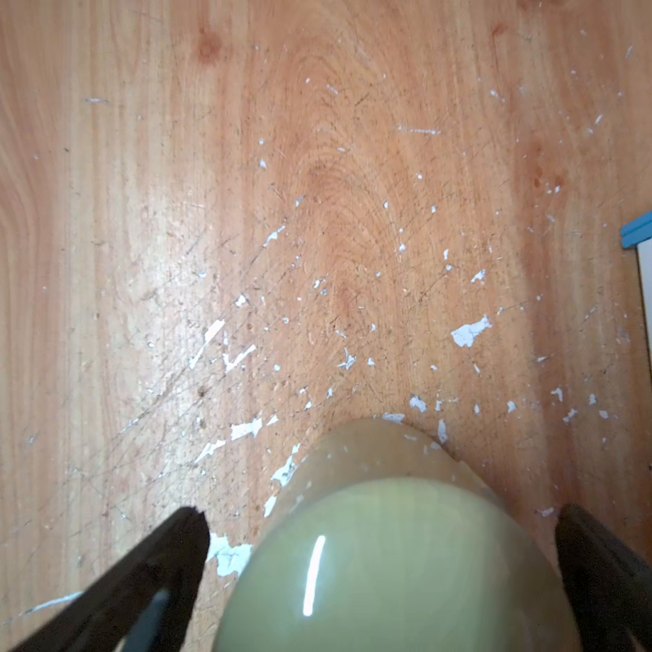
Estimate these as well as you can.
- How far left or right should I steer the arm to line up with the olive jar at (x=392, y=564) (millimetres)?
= right 2
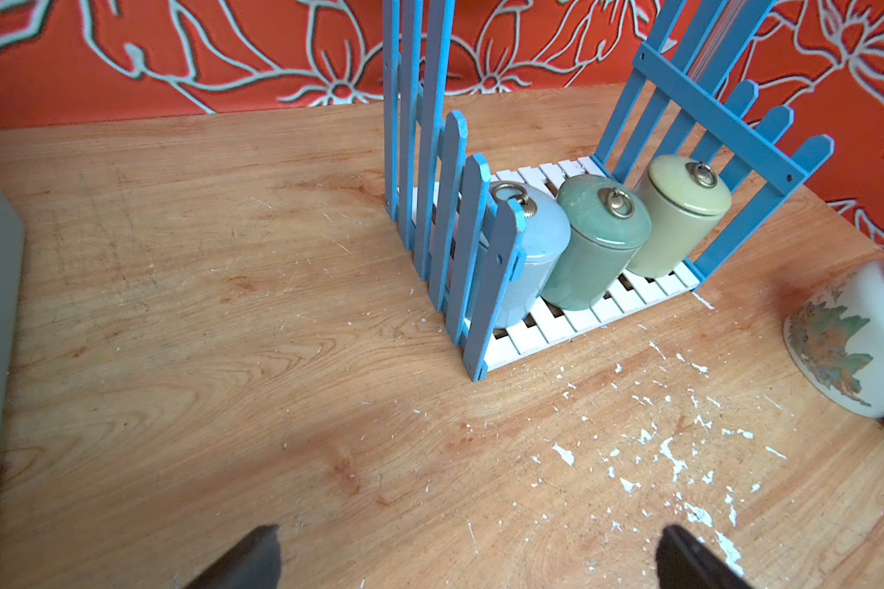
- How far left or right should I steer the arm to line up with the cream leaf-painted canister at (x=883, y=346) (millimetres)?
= right 371
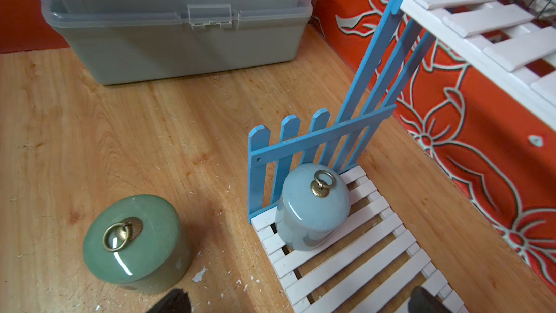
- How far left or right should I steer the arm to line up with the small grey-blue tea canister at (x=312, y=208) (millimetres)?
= right 15
